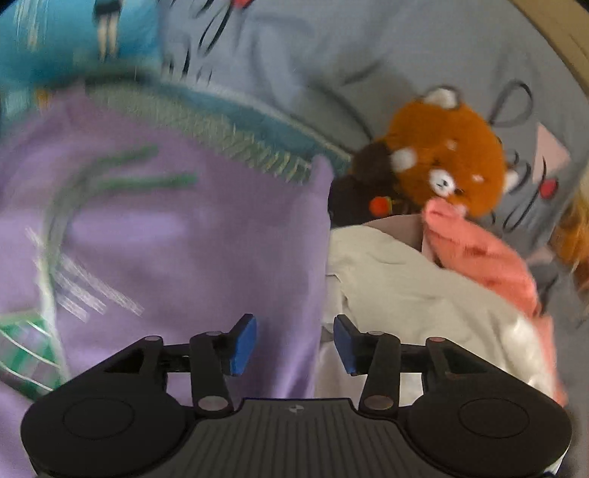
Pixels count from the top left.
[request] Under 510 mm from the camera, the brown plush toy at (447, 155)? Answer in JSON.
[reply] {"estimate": true}
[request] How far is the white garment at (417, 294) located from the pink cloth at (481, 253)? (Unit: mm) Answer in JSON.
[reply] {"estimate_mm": 106}
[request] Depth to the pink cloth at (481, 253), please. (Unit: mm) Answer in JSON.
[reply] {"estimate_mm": 256}
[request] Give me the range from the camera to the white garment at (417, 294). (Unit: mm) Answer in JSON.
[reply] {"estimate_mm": 226}
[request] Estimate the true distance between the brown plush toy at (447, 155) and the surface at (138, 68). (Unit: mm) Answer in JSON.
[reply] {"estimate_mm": 492}
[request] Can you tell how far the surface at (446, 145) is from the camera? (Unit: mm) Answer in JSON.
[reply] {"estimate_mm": 256}
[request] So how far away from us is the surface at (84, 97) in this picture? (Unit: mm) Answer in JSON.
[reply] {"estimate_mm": 255}
